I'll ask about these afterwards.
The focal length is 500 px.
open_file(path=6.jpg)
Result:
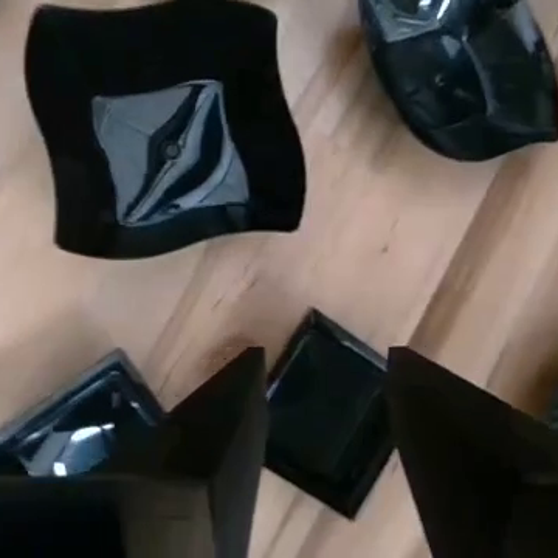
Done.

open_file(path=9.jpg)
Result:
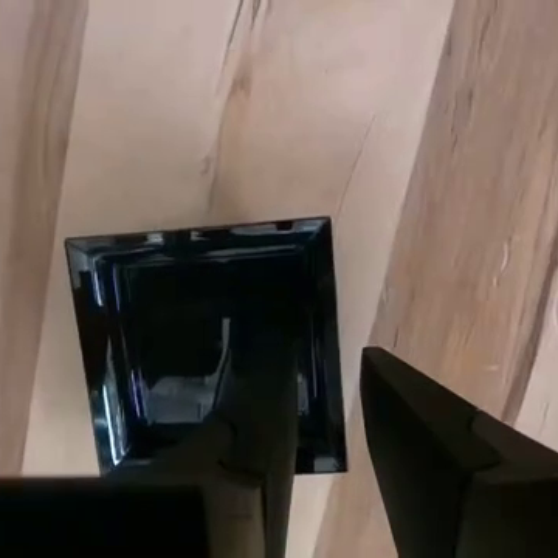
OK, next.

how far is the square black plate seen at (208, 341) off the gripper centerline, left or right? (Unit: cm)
Left 2.9 cm
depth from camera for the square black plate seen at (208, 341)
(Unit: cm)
12.2 cm
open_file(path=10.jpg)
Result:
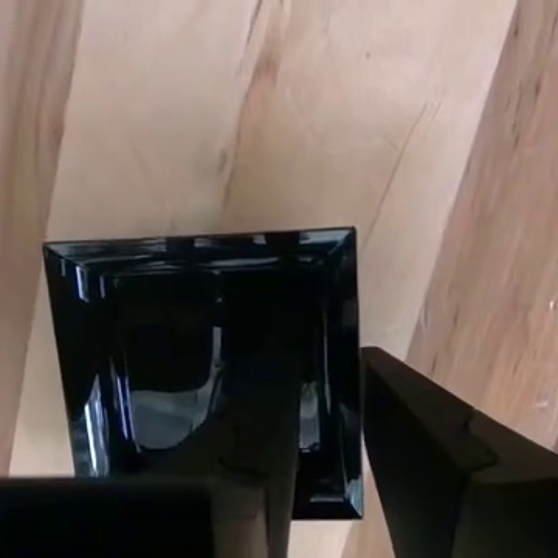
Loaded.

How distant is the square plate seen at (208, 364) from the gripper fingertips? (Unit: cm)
2.7 cm
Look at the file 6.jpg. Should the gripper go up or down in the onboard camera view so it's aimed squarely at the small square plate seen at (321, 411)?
Down
